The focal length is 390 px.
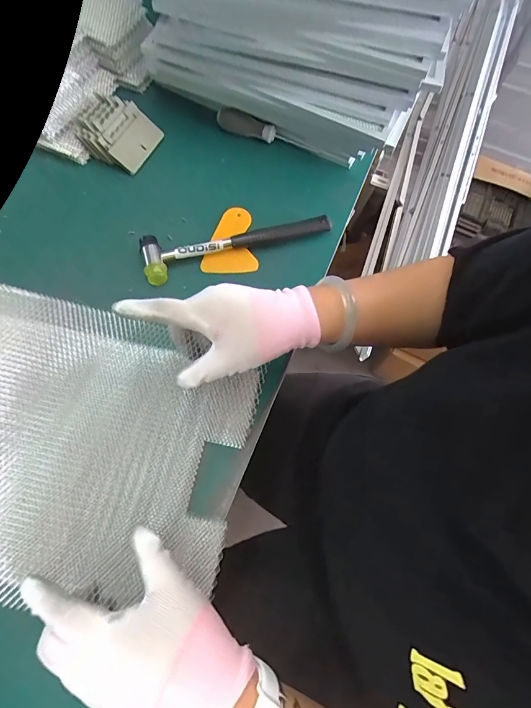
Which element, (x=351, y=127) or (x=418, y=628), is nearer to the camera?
(x=418, y=628)

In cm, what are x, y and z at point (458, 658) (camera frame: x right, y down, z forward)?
(10.5, 16.6, 21.1)

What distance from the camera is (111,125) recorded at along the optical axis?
521 millimetres

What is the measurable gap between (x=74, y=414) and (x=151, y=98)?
511 mm

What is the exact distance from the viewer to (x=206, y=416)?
0.41 m

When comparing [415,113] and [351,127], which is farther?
[415,113]

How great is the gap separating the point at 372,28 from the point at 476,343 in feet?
1.24

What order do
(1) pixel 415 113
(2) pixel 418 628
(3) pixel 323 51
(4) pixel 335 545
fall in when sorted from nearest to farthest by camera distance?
(2) pixel 418 628
(4) pixel 335 545
(3) pixel 323 51
(1) pixel 415 113

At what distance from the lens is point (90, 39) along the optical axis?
1.773ft

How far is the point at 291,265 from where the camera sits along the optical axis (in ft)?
1.83

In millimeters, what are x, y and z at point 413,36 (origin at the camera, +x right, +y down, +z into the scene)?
(159, -341, 415)

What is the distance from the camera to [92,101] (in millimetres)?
532

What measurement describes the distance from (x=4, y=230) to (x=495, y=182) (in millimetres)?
1134

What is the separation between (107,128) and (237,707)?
2.065ft

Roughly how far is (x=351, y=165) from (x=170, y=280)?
31.4 centimetres

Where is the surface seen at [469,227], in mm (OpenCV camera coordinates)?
(550, -340, 1039)

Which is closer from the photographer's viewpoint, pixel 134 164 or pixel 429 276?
pixel 429 276

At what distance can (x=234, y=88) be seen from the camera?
0.51 meters

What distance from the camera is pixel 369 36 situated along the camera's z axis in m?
0.43

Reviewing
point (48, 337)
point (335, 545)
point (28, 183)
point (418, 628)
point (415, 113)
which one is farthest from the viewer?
point (415, 113)

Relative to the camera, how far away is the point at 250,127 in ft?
1.85

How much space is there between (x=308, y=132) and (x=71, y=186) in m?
0.34

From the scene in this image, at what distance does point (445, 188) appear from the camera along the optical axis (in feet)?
2.90
